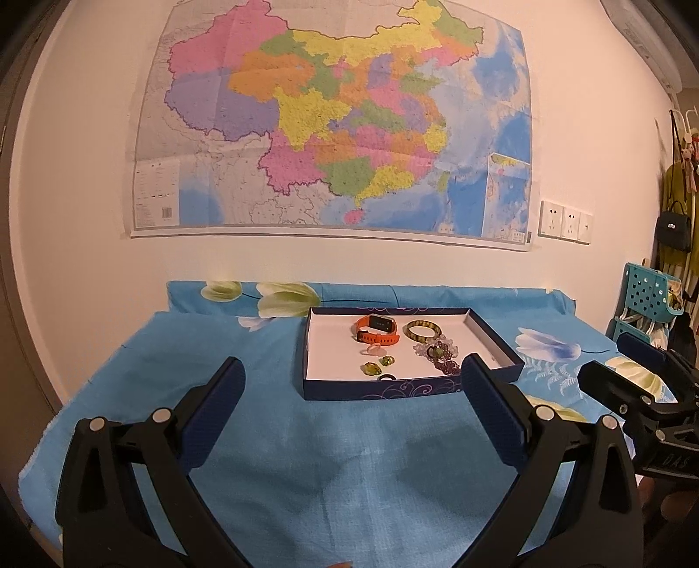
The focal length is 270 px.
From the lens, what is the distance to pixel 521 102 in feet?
1.416

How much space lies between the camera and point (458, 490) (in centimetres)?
16.9

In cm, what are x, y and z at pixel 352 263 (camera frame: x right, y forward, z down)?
(0.1, 52.0, -3.4)

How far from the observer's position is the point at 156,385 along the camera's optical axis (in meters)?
0.249

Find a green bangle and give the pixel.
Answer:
(422, 330)

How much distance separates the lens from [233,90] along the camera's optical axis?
1.266 ft

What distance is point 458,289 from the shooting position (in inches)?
21.49

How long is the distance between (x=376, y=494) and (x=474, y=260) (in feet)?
1.636

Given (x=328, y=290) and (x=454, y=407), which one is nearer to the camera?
(x=454, y=407)

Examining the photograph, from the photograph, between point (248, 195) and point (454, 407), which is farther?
point (248, 195)

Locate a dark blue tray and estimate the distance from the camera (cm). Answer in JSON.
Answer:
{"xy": [376, 389], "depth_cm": 28.4}

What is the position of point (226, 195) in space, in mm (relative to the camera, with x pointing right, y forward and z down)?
(-237, 454, -163)

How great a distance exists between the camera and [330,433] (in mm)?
238

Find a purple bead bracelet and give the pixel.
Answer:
(441, 356)

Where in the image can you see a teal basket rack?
(647, 302)

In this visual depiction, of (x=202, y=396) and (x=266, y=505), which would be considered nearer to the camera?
(x=202, y=396)

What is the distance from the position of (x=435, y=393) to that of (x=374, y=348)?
0.116 metres

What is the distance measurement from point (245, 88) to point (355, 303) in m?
0.480

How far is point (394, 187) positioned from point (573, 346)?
0.469 meters

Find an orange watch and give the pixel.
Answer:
(377, 330)

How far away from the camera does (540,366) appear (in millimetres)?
340

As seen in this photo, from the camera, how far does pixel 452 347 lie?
390mm
